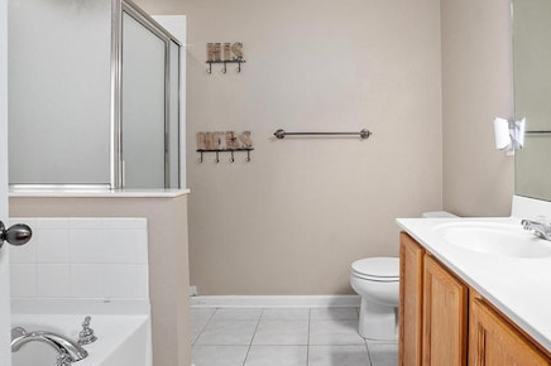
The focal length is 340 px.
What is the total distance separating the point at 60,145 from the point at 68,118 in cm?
15

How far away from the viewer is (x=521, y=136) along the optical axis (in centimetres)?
140

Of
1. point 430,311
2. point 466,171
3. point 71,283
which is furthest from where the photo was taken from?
point 466,171

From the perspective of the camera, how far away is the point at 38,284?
1.73 m

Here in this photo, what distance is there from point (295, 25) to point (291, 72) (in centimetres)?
35

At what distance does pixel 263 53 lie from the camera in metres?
2.54

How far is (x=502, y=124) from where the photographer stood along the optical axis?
1448mm

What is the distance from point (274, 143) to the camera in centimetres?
258

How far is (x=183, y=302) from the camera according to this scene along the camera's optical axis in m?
1.78

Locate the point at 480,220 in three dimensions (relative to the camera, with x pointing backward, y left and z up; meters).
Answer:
(-1.37, -0.88, -0.16)

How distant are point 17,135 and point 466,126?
8.23ft

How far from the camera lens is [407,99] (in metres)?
2.43

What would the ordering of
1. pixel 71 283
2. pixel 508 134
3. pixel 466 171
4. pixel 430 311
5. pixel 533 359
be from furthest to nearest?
pixel 466 171 → pixel 71 283 → pixel 508 134 → pixel 430 311 → pixel 533 359

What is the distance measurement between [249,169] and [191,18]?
123 centimetres

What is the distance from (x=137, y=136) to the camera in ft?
7.06

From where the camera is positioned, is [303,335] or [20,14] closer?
[20,14]

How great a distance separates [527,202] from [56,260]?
6.95 ft

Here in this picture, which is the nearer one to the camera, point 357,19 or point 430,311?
point 430,311

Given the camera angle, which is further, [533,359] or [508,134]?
[508,134]

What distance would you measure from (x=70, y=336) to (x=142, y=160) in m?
1.00

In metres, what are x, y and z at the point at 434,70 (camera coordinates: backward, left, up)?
(-2.38, -1.20, 0.86)

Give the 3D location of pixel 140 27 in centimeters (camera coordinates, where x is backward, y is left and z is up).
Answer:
(-211, 79, 95)

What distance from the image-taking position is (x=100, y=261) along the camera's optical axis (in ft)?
5.54
